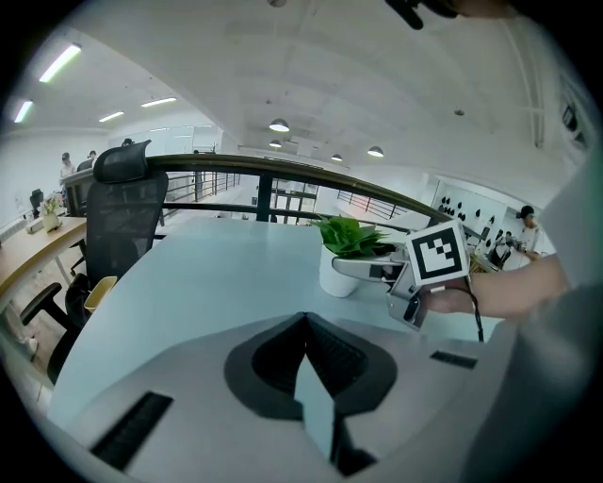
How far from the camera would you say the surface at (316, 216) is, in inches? Roughly 29.5 inches from the viewpoint.
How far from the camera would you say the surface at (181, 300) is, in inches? Roughly 7.5 inches from the viewpoint.
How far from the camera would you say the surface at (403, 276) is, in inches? Roughly 6.3 inches from the viewpoint.
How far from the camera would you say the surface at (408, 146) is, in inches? Roughly 131.0 inches from the viewpoint.
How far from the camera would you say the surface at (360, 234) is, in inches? Roughly 9.4 inches from the viewpoint.
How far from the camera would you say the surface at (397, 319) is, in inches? Roughly 7.3 inches from the viewpoint.
